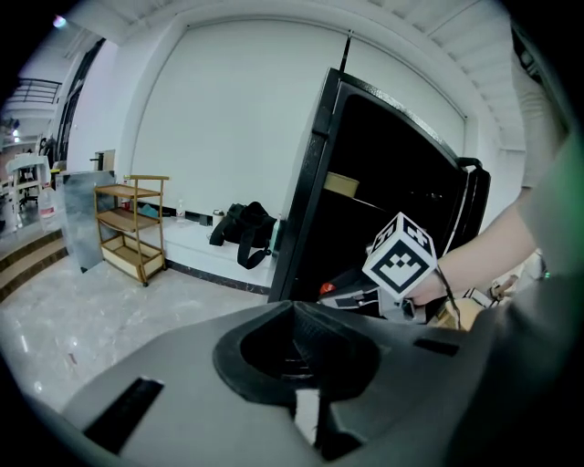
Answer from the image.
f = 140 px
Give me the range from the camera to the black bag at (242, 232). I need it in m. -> The black bag at (242, 232) is at a depth of 0.919 m.
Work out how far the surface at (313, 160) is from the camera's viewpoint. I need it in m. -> Looking through the camera, the surface at (313, 160) is about 0.173 m away.
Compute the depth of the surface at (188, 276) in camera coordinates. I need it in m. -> The distance from the camera to the surface at (188, 276) comes out to 1.031 m.
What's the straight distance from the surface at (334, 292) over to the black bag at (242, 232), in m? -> As the crow flies, the surface at (334, 292) to the black bag at (242, 232) is 0.820 m.
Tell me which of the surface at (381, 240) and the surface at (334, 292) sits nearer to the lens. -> Between the surface at (334, 292) and the surface at (381, 240), the nearer to the camera turns out to be the surface at (381, 240).
